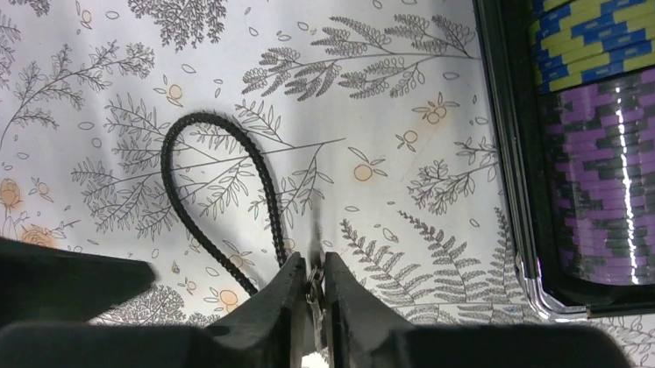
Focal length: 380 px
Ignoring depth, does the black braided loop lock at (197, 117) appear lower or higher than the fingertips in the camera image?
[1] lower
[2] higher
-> [2]
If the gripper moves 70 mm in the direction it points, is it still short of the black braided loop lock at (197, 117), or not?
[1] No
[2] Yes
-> [2]
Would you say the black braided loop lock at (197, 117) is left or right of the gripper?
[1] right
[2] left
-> [2]
